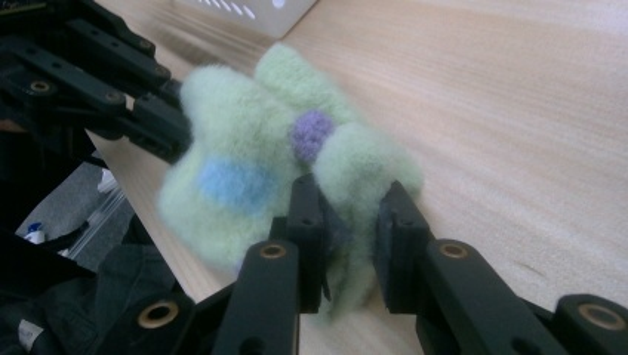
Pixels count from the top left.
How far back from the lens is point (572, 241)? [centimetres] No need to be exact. It's 10 centimetres away.
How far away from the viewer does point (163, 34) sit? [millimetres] Its depth is about 290 millimetres.
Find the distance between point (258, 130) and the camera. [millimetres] About 90 millimetres.
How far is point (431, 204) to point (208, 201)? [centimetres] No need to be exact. roughly 8 centimetres
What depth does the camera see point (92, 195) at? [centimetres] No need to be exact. About 143 centimetres from the camera.
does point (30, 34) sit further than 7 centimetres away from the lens yes
